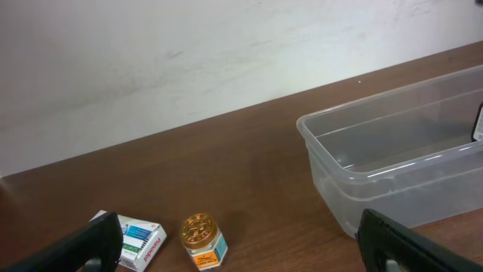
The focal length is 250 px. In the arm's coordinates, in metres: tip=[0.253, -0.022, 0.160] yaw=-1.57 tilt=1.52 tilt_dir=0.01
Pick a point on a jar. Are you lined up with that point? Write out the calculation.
Jar: at (201, 236)
Where the gripper would land if lowered straight down: below the picture
Error right in the picture ≈ -0.071 m
Error up in the picture ≈ 0.102 m
Picture right, in the arm's axes = (cos(yaw), sin(yaw)) = (cos(-1.57), sin(-1.57)) = (0.001, -1.000)
Picture up, in the arm's axes = (-sin(yaw), cos(yaw)) = (1.000, 0.001)
Move = error right × picture right + error up × picture up = -0.071 × (0.001, -1.000) + 0.102 × (1.000, 0.001) = (0.102, 0.071) m
Goal = tip + move = (0.253, -0.022) + (0.102, 0.071) = (0.355, 0.049) m
Distance to move = √(0.102² + 0.071²) = 0.124 m
Lined up (within 0.02 m)? 0.124 ≥ 0.02, so no
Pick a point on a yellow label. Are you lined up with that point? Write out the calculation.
Yellow label: at (205, 260)
Where the gripper would land if lowered straight down: below the picture
Error right in the picture ≈ -0.075 m
Error up in the picture ≈ 0.097 m
Picture right, in the arm's axes = (cos(yaw), sin(yaw)) = (cos(-1.57), sin(-1.57)) = (0.001, -1.000)
Picture up, in the arm's axes = (-sin(yaw), cos(yaw)) = (1.000, 0.001)
Move = error right × picture right + error up × picture up = -0.075 × (0.001, -1.000) + 0.097 × (1.000, 0.001) = (0.097, 0.075) m
Goal = tip + move = (0.253, -0.022) + (0.097, 0.075) = (0.350, 0.053) m
Distance to move = √(0.097² + 0.075²) = 0.123 m
Lined up (within 0.02 m)? 0.123 ≥ 0.02, so no
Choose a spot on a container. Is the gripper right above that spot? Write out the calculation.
Container: at (395, 154)
Where the gripper would land if lowered straight down: below the picture
Error right in the picture ≈ 0.191 m
Error up in the picture ≈ 0.231 m
Picture right, in the arm's axes = (cos(yaw), sin(yaw)) = (cos(-1.57), sin(-1.57)) = (0.001, -1.000)
Picture up, in the arm's axes = (-sin(yaw), cos(yaw)) = (1.000, 0.001)
Move = error right × picture right + error up × picture up = 0.191 × (0.001, -1.000) + 0.231 × (1.000, 0.001) = (0.231, -0.191) m
Goal = tip + move = (0.253, -0.022) + (0.231, -0.191) = (0.484, -0.213) m
Distance to move = √(0.231² + (-0.191)²) = 0.300 m
Lined up (within 0.02 m)? 0.300 ≥ 0.02, so no
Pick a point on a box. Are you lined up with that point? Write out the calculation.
Box: at (143, 233)
Where the gripper would land if lowered straight down: below the picture
Error right in the picture ≈ -0.158 m
Error up in the picture ≈ 0.138 m
Picture right, in the arm's axes = (cos(yaw), sin(yaw)) = (cos(-1.57), sin(-1.57)) = (0.001, -1.000)
Picture up, in the arm's axes = (-sin(yaw), cos(yaw)) = (1.000, 0.001)
Move = error right × picture right + error up × picture up = -0.158 × (0.001, -1.000) + 0.138 × (1.000, 0.001) = (0.138, 0.158) m
Goal = tip + move = (0.253, -0.022) + (0.138, 0.158) = (0.391, 0.136) m
Distance to move = √(0.138² + 0.158²) = 0.210 m
Lined up (within 0.02 m)? 0.210 ≥ 0.02, so no
